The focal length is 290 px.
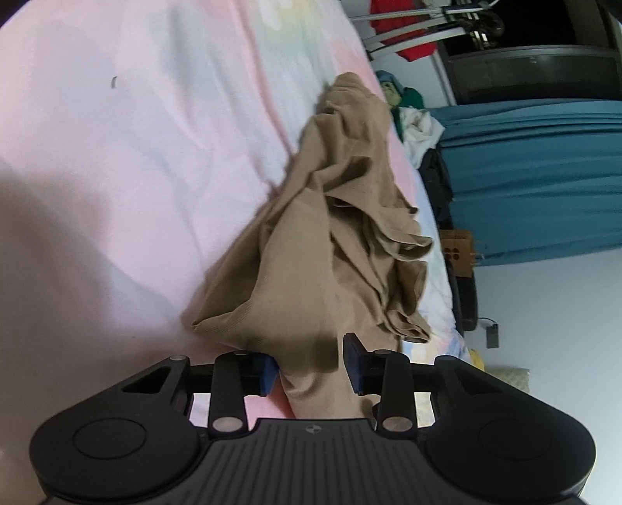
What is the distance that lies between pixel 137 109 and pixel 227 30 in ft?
0.413

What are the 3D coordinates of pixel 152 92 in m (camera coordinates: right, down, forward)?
(-0.090, -0.096, 0.118)

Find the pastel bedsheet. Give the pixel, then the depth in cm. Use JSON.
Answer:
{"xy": [128, 163], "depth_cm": 11.0}

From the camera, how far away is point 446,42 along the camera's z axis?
124.3 cm

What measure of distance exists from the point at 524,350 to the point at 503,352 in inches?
5.90

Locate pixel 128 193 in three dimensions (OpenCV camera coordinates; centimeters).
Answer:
(-8.7, -3.5, 11.1)

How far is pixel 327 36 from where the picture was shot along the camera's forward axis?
31.8 centimetres

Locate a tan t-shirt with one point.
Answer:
(334, 248)

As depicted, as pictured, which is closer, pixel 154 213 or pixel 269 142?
pixel 154 213

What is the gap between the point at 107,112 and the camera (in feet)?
0.317

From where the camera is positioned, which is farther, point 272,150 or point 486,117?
point 486,117

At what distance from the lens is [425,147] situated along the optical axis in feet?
3.848

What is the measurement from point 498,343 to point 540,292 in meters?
0.535

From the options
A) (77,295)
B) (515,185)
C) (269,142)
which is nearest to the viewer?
(77,295)

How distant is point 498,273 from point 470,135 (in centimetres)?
111.8

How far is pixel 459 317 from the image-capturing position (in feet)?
4.842

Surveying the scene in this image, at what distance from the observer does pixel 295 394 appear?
15.7 centimetres

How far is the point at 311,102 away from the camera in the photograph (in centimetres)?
27.3

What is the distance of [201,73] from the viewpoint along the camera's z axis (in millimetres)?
148
